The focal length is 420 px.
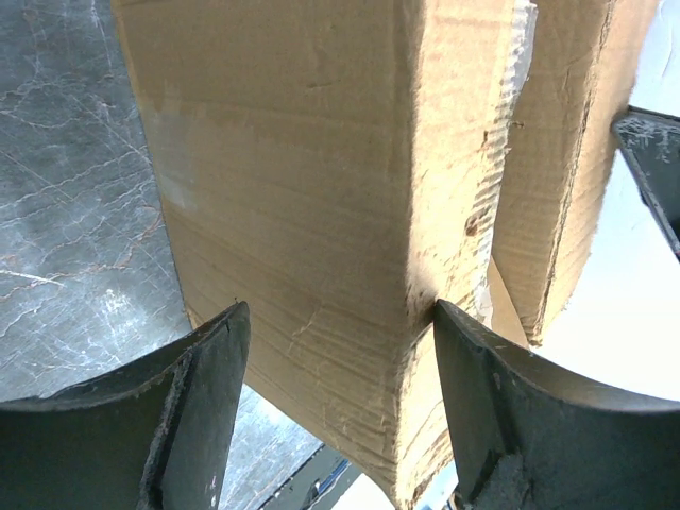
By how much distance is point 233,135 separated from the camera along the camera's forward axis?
0.516 feet

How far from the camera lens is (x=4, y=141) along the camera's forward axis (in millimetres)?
175

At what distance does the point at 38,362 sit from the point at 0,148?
0.106m

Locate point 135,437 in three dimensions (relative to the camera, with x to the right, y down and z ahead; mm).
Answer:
(-34, 30, 67)

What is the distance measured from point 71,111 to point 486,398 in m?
0.210

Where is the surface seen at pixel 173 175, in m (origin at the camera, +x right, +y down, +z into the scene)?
(-0.086, -0.040, 0.207)

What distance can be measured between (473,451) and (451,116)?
0.088 m

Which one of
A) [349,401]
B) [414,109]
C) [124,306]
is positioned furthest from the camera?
[124,306]

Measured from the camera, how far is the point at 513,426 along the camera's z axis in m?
0.078

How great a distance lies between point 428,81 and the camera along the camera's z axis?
103 mm

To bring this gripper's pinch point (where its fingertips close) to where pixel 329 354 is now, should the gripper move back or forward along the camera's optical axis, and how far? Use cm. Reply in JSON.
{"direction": "forward", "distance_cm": 2.2}

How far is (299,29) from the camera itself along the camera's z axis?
11.4cm

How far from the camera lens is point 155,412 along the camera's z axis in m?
0.074

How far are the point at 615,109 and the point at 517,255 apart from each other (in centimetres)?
9.4

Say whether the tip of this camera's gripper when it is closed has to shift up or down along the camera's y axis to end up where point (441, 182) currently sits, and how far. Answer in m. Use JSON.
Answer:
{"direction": "up", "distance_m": 0.041}

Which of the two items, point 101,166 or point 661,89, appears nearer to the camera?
point 101,166

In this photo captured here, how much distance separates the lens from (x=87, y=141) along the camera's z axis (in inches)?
7.81

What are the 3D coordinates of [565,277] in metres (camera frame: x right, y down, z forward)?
(0.135, 0.013, 0.254)

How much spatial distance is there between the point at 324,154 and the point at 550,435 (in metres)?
0.095

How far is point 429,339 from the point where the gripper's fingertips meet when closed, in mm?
34

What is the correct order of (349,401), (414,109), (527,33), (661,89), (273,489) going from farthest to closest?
(661,89), (273,489), (349,401), (527,33), (414,109)

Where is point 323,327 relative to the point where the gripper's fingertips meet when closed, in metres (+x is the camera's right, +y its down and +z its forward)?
(-0.007, 0.009, 0.018)

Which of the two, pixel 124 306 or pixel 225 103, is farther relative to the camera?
pixel 124 306

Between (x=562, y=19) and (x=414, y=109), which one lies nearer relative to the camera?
(x=414, y=109)

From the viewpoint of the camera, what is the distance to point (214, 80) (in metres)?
0.152

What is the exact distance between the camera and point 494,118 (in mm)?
135

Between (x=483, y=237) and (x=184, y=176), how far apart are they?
14.0 cm
